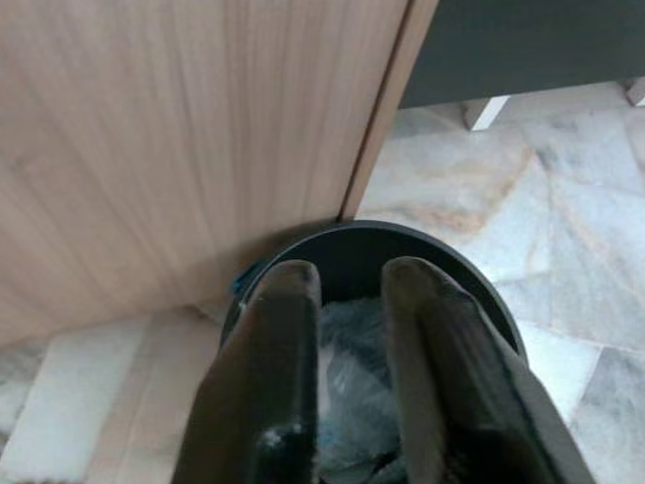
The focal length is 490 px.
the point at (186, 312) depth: 71.2 centimeters
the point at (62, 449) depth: 61.8 centimeters
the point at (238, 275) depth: 55.2 centimeters
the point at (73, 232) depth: 37.8 centimeters
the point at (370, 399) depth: 61.2 centimeters
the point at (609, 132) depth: 101.3 centimeters
